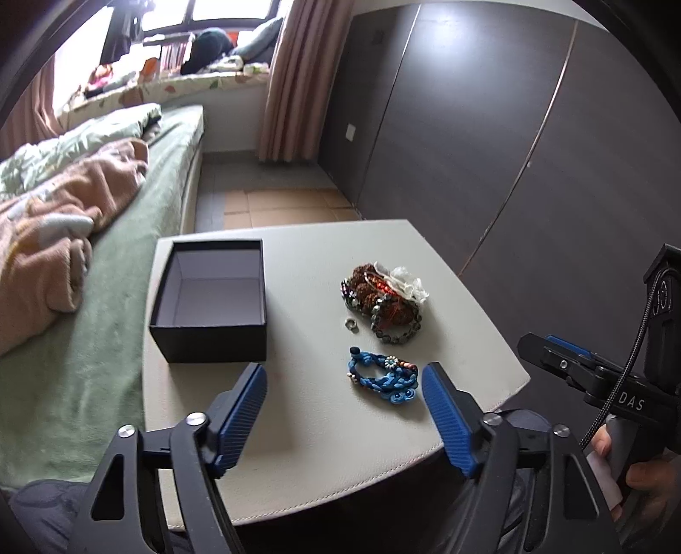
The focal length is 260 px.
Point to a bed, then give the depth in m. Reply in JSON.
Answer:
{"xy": [124, 277], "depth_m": 0.250}

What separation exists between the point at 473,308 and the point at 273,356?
0.279 metres

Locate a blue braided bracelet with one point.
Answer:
(383,377)

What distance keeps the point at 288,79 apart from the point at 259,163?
2.056 feet

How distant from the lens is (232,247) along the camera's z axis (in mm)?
258

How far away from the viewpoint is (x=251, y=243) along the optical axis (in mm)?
260

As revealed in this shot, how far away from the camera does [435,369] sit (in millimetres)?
101

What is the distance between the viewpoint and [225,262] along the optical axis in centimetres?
26.9

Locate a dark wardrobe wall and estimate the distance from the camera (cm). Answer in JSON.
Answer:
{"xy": [510, 149], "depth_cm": 51.3}

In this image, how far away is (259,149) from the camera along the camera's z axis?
139.3 centimetres

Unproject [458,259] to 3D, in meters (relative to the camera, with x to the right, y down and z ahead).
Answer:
(0.370, -0.117, 0.776)

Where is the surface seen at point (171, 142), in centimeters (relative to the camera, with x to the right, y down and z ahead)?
(-53.5, -47.7, 58.4)

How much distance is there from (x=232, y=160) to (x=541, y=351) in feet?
6.084

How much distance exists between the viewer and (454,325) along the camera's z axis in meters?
0.317

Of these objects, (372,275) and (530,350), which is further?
(372,275)

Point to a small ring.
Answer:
[351, 324]

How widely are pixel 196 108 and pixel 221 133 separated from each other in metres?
0.351

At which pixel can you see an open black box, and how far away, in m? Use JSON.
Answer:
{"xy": [210, 298], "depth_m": 0.263}

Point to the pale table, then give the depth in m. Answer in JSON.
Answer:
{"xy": [298, 426], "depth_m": 0.199}

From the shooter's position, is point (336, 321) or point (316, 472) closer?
point (316, 472)

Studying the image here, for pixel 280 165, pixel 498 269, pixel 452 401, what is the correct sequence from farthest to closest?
pixel 280 165 > pixel 498 269 > pixel 452 401

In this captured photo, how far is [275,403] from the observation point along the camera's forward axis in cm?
20.8

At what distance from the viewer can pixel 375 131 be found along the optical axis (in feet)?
3.436
